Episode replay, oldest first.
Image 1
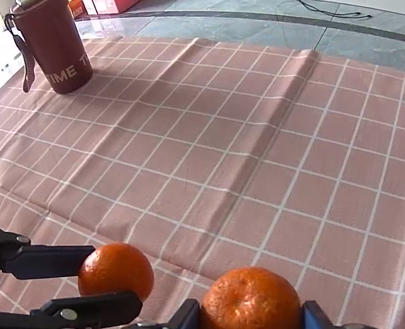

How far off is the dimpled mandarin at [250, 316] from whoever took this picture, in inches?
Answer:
4.5
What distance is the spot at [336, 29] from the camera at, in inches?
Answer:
50.2
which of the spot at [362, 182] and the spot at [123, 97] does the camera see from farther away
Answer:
spot at [123, 97]
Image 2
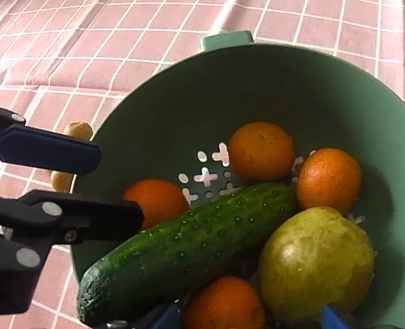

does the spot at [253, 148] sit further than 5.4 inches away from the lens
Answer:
Yep
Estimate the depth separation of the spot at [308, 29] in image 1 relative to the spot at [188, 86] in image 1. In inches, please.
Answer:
33.0
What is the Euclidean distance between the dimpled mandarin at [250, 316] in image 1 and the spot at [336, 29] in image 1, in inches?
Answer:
54.2
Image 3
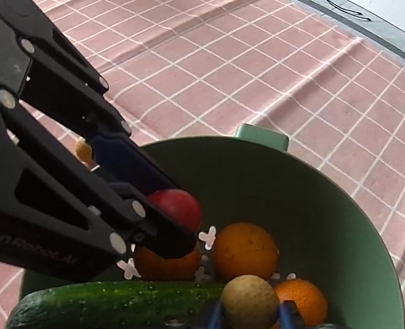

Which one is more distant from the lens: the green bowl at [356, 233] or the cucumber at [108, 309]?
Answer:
green bowl
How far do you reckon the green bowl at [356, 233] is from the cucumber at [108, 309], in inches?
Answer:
5.5
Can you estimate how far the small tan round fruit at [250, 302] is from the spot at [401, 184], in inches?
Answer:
10.0
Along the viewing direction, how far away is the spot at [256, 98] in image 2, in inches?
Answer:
9.3
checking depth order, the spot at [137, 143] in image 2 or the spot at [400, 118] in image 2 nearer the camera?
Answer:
spot at [400, 118] in image 2
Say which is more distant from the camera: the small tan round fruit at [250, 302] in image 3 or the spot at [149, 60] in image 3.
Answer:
spot at [149, 60] in image 3
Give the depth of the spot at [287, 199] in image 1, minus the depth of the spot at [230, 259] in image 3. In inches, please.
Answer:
3.6
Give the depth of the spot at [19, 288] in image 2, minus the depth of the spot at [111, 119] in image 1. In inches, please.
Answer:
-14.5
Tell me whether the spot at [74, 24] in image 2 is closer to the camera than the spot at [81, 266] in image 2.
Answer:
Nope
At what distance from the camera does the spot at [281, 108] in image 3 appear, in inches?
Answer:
14.0
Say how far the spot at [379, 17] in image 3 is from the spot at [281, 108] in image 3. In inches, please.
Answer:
55.4
